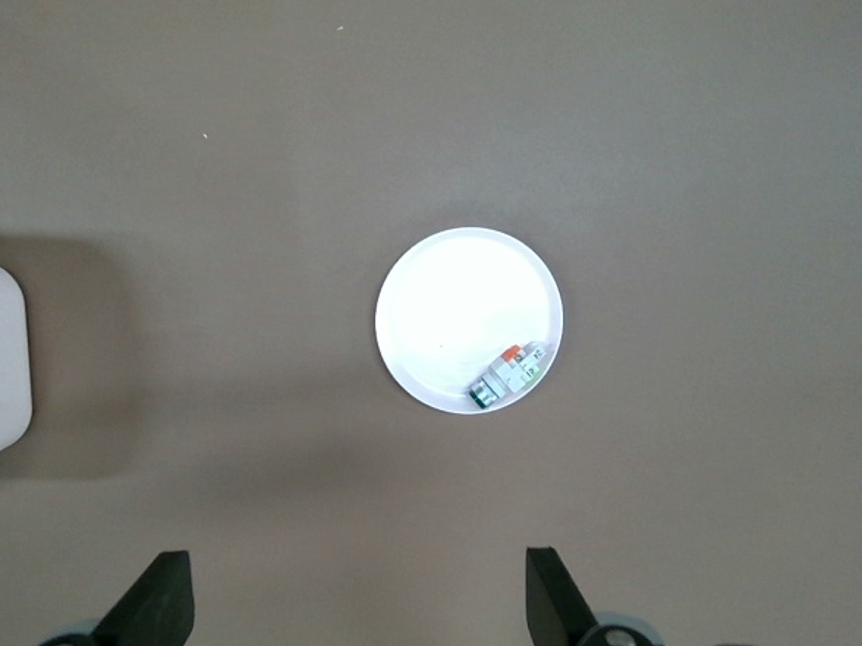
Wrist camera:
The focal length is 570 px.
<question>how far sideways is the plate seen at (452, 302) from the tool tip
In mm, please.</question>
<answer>71 to the right</answer>
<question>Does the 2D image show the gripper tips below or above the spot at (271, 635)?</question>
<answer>above</answer>
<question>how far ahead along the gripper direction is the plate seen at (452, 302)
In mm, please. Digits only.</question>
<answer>417</answer>
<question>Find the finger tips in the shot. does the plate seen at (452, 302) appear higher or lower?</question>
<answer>higher</answer>
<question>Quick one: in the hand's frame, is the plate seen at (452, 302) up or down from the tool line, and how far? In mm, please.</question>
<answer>64 up</answer>
